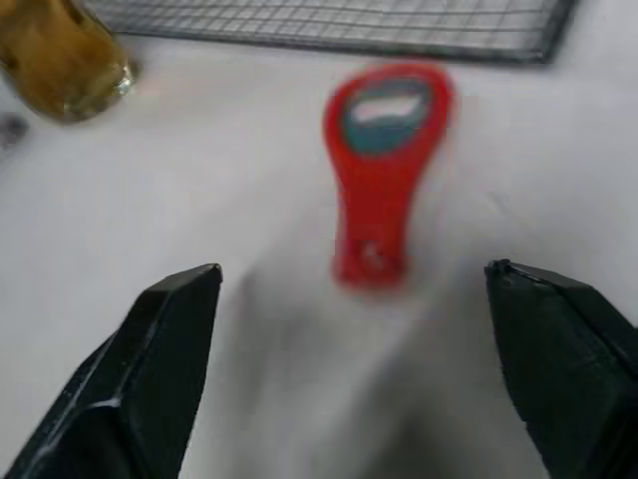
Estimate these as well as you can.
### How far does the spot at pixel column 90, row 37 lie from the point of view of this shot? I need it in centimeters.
18.1

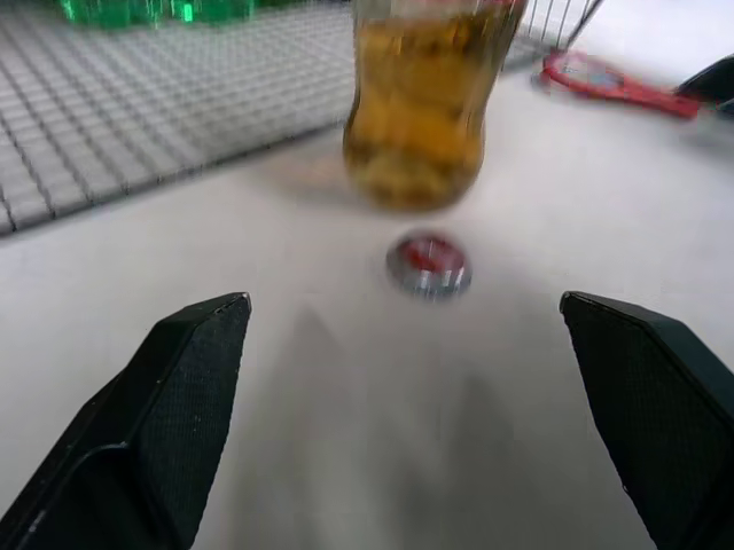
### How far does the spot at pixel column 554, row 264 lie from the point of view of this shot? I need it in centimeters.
15.1

